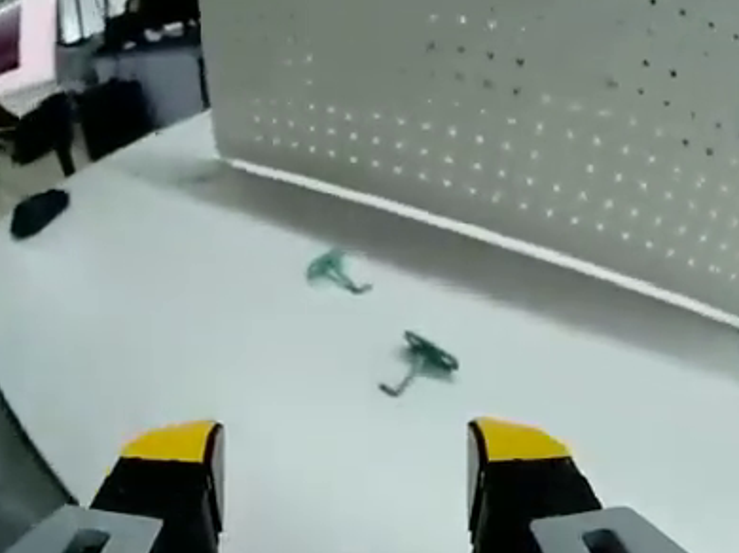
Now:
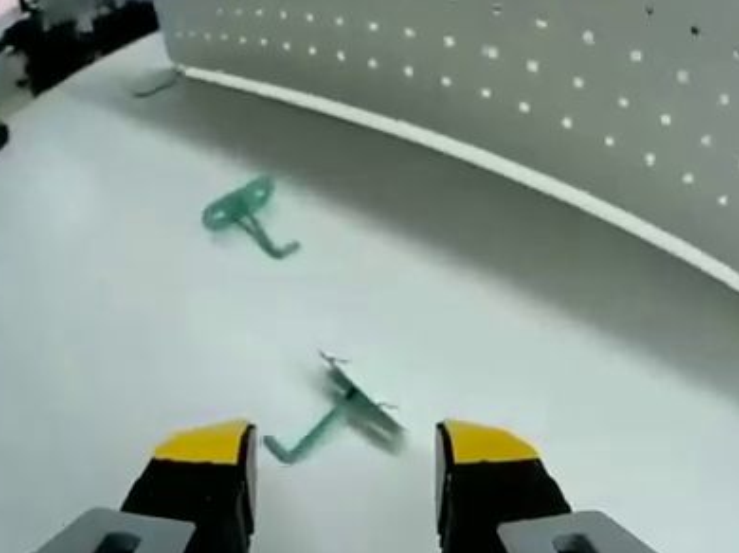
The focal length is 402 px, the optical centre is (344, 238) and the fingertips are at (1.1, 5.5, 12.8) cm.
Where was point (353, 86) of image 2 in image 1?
[373, 178]
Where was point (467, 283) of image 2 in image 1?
[481, 304]
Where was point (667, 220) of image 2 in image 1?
[614, 261]
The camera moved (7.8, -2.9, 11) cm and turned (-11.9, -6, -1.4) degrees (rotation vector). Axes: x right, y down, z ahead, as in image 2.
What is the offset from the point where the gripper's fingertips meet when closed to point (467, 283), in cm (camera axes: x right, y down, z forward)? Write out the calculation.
Same point in image 1: (481, 304)
Lens distortion: small
Without the rotation = (481, 304) rotated by (11.9, 6, 1.4) degrees = (527, 225)
Disparity in x = 527 − 467 = 60 px
Pixels from centre = 527 − 344 = 183 px
Depth = (focal length × move right − pixels from centre × move ahead) ÷ disparity = (402 × 7.8 − 183 × 11) ÷ 60 = (3135.6 − 2013) ÷ 60 = 1122.6 ÷ 60 = 18.7 cm
Right of the camera ≈ 5.9 cm
Down from the camera ≈ 2.2 cm
From the fingertips = (right, down, depth) − fingertips = (5.9, 2.2, 18.7) − (1.1, 5.5, 12.8) = (4.8, -3.3, 5.9) cm
Would closing now pinch that exact spot? no
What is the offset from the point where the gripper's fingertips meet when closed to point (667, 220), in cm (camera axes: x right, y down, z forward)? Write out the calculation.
Same point in image 1: (614, 261)
Lens distortion: too large to triangulate
Depth ≈ 17.8 cm
Right of the camera ≈ 18.8 cm
Down from the camera ≈ -1.0 cm
From the fingertips = (right, down, depth) − fingertips = (18.8, -1.0, 17.8) − (1.1, 5.5, 12.8) = (17.7, -6.5, 5.0) cm
Would closing now pinch that exact spot? no
